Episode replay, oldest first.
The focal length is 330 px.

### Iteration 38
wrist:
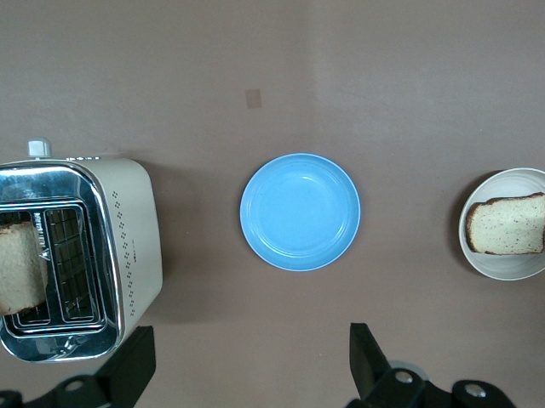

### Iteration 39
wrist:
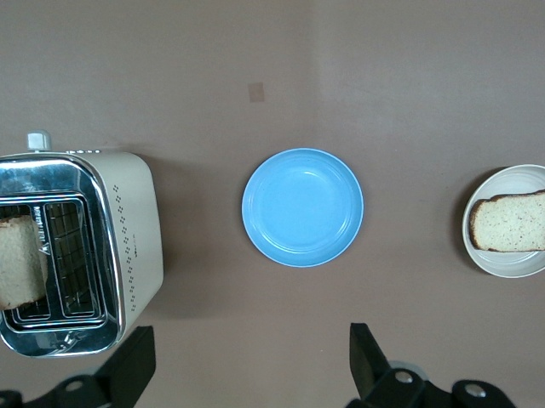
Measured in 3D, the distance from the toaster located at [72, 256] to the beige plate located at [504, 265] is 673 mm.

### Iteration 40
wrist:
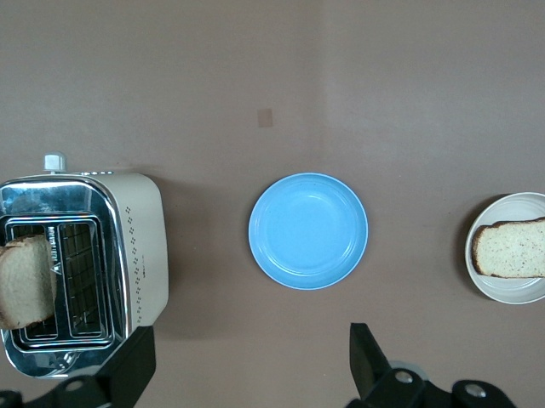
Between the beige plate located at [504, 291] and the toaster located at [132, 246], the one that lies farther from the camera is the beige plate.
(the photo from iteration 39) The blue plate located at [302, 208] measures 199 mm across.
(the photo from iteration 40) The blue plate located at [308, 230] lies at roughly 560 mm from the camera.
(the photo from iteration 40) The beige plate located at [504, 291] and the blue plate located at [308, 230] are 366 mm apart.
